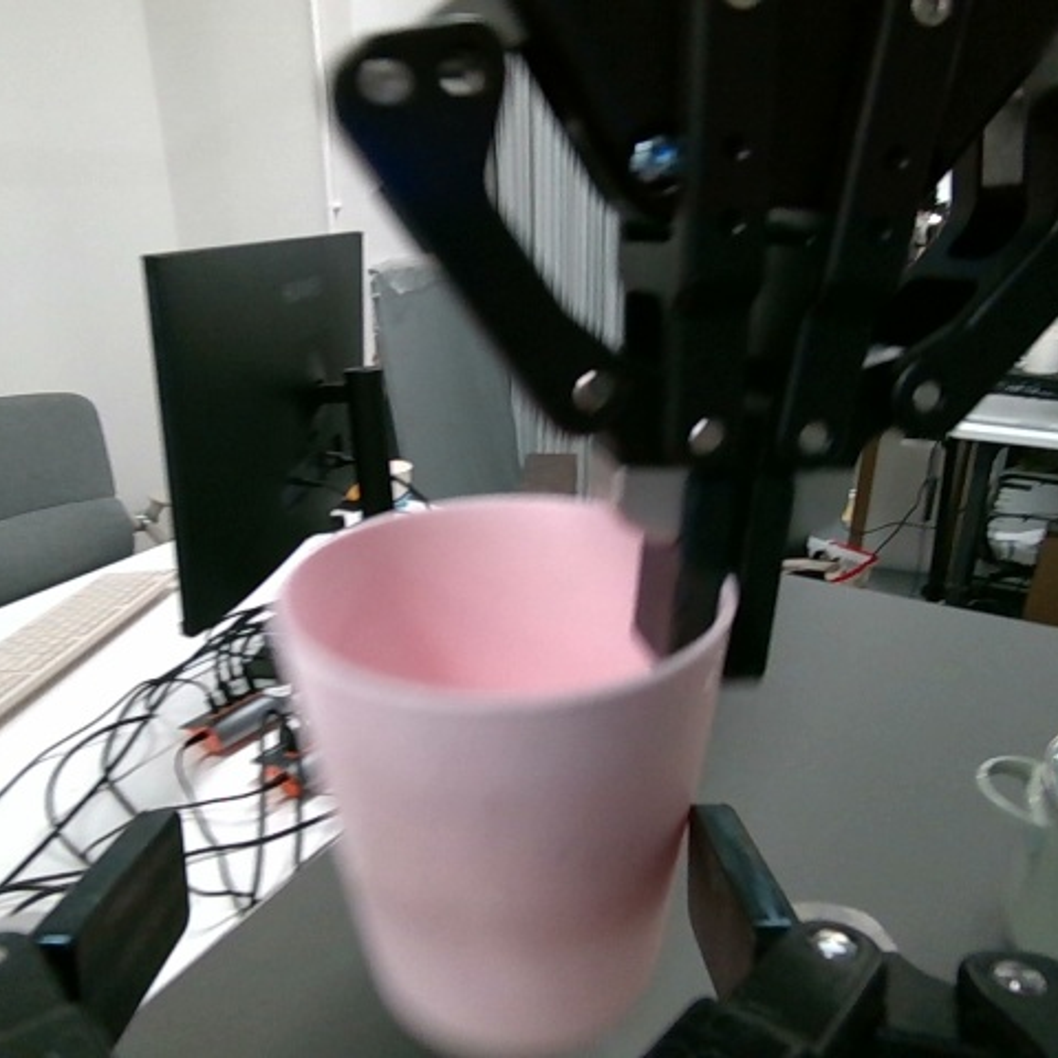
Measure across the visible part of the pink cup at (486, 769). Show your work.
Actual size ≈ 6.1 cm
Endpoints: (313, 734), (686, 811)
Size in pixels = √((686 − 313)² + (811 − 734)²) = 381 px
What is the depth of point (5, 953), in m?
0.11
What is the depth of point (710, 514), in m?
0.14
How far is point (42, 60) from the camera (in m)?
2.13
